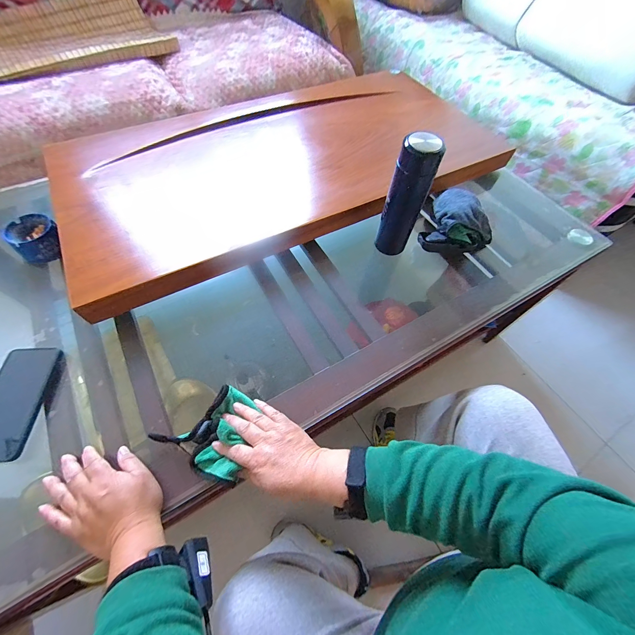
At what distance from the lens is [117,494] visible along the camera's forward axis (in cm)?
33.2

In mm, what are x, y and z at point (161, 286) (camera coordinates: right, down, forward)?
(-280, -56, 520)

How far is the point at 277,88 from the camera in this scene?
102.0cm

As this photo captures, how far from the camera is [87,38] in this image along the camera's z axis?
1046mm

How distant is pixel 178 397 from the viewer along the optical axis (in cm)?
59.4

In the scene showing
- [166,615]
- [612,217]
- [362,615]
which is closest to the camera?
[166,615]

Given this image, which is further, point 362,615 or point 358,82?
point 358,82

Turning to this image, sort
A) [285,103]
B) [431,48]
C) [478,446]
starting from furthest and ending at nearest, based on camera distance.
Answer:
[431,48]
[285,103]
[478,446]

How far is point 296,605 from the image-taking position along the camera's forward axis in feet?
1.165

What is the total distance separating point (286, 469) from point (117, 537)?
0.195 metres

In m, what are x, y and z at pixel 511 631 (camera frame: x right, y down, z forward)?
(0.132, 0.213, 0.197)

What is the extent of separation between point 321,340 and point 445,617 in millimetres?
349

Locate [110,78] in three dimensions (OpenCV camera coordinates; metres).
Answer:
(-0.643, -0.742, 0.902)

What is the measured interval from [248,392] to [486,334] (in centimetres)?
76.8

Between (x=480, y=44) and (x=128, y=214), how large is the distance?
1349 millimetres

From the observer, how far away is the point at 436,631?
22.0 centimetres

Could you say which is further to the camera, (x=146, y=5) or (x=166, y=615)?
(x=146, y=5)

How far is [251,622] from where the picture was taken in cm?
33.1

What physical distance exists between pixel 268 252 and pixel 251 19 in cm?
123.4

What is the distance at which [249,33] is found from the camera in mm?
1130

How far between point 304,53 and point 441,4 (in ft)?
2.251

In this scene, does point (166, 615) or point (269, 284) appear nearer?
point (166, 615)

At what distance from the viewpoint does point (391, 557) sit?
2.191 ft
